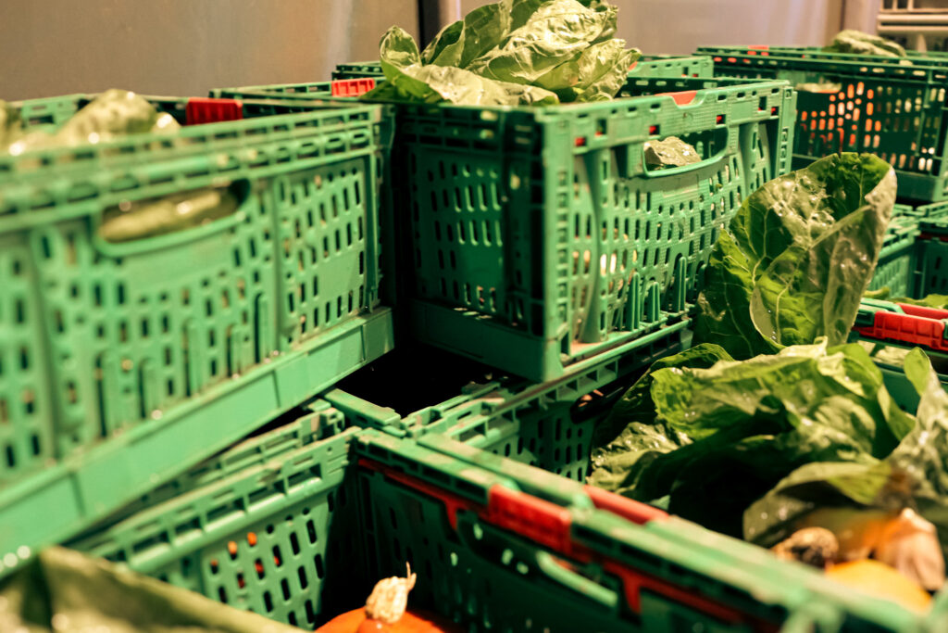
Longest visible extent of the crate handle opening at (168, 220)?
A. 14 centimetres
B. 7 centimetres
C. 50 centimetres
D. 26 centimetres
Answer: A. 14 centimetres
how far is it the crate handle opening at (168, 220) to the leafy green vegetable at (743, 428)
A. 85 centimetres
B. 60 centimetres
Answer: B. 60 centimetres
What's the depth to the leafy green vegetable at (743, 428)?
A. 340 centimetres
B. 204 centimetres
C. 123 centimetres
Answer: C. 123 centimetres
